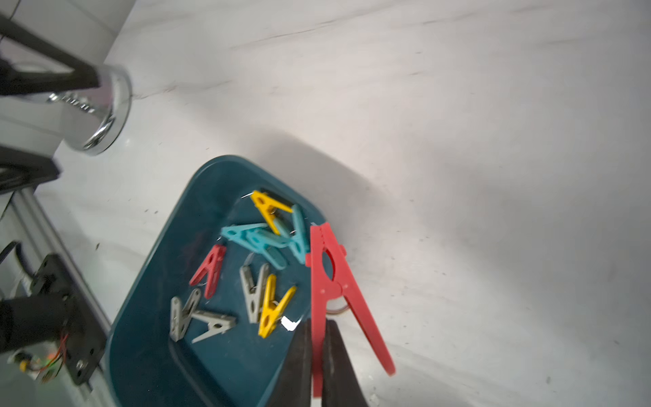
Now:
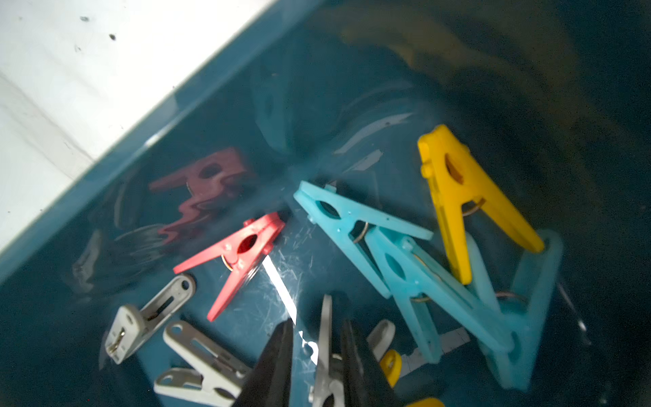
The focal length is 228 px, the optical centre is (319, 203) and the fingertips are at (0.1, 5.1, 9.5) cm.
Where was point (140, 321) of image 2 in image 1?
[181, 313]
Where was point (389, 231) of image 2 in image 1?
[251, 229]
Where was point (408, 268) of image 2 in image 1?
[258, 238]
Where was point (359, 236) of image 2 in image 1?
[244, 237]
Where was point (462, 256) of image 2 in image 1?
[274, 225]
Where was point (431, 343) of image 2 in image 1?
[275, 261]
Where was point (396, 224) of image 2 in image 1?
[253, 225]
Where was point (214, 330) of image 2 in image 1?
[211, 306]
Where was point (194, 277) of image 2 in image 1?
[200, 287]
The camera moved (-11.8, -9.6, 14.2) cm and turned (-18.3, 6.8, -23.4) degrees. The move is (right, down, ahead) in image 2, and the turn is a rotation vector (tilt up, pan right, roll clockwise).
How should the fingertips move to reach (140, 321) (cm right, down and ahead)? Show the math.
Same point in image 1: (181, 313)
Lens distortion: small
With the camera's turn undone = (181, 313) rotated by (18.3, -6.8, 23.4) degrees = (132, 172)
Disparity in y = 172 - 321 = -149 px
Pixels from centre = 172 - 203 = -31 px
Depth = (focal length * move down - pixels from centre * move ahead) / disparity = (228 * (-9.6) - (-31) * 14.2) / (-149) = (-2188.8 - (-440.2)) / (-149) = -1748.6 / (-149) = 11.7 cm
Right of the camera ~ -9.2 cm
Down from the camera ~ 5.6 cm
Offset = (right, down, depth) - fingertips = (-9.2, 5.6, 11.7) - (0.1, 5.1, 9.5) = (-9.3, 0.5, 2.2) cm
Between the fingers? no
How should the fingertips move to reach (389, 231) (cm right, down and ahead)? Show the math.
Same point in image 1: (251, 229)
Lens distortion: small
With the camera's turn undone = (251, 229) rotated by (18.3, -6.8, 23.4) degrees = (228, 119)
Disparity in x = 228 - 389 = -161 px
Pixels from centre = 228 - 319 = -91 px
Depth = (focal length * move right - pixels from centre * move ahead) / disparity = (228 * (-11.8) - (-91) * 14.2) / (-161) = (-2690.4 - (-1292.2)) / (-161) = -1398.2 / (-161) = 8.7 cm
Right of the camera = (x - centre x) * depth / focal length = (389 - 319) * 8.7 / 228 = 2.7 cm
Down from the camera = (y - centre y) * depth / focal length = (231 - 203) * 8.7 / 228 = 1.1 cm
Offset = (right, down, depth) - fingertips = (2.7, 1.1, 8.7) - (0.1, 5.1, 9.5) = (2.6, -4.0, -0.8) cm
Between the fingers? no
